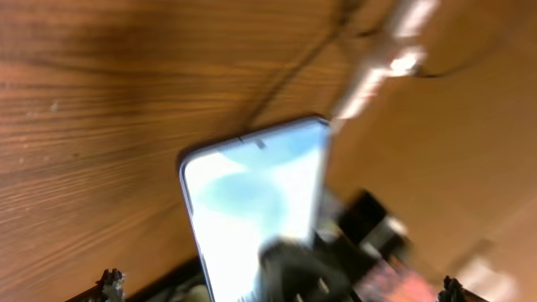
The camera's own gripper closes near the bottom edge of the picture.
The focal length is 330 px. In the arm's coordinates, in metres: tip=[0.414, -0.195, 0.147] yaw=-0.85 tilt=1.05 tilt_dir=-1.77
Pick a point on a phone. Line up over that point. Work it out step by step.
Phone: at (251, 176)
Where the gripper would land: (8, 16)
Error right in the picture ≈ 0.031 m
Error up in the picture ≈ -0.050 m
Picture right, in the arm's axes = (cos(yaw), sin(yaw)) = (cos(-0.85), sin(-0.85)) = (0.660, -0.751)
Picture up, in the arm's axes = (-sin(yaw), cos(yaw)) = (0.751, 0.660)
Move = error right × picture right + error up × picture up = 0.031 × (0.660, -0.751) + (-0.050) × (0.751, 0.660) = (-0.017, -0.056) m
New position = tip + move = (0.414, -0.195) + (-0.017, -0.056) = (0.397, -0.251) m
Distance to move = √((-0.017)² + (-0.056)²) = 0.059 m
Lined up before the move (within 0.02 m)? 0.059 ≥ 0.02, so no
